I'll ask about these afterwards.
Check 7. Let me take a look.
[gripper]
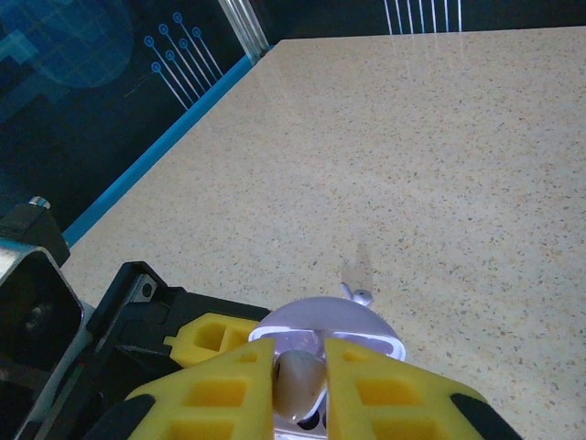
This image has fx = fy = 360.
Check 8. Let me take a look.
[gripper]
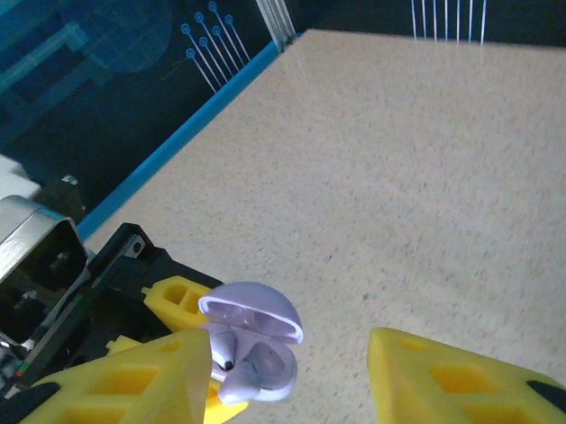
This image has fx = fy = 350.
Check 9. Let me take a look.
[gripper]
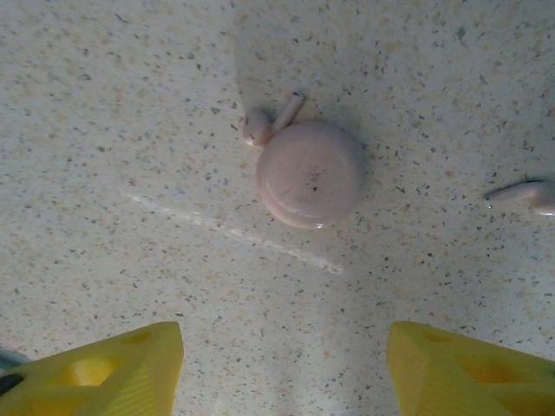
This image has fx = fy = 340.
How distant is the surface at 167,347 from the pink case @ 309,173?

9.0cm

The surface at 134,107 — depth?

17.3cm

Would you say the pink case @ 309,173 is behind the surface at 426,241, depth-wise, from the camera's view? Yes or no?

no

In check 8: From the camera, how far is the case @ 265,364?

14.5cm

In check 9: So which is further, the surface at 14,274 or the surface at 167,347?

the surface at 14,274

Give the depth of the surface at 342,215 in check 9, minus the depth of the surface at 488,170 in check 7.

-19.1cm

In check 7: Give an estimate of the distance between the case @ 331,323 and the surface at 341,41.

63.3cm

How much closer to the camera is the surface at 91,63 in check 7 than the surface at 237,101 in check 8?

11.1cm

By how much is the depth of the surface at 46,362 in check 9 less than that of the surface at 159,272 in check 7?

37.2cm

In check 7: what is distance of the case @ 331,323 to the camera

10.6cm

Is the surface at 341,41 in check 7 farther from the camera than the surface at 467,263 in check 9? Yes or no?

yes

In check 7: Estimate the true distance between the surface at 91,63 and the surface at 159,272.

39.1cm

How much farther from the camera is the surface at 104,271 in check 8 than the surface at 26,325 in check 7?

9.2cm

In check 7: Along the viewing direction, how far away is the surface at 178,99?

70.6cm

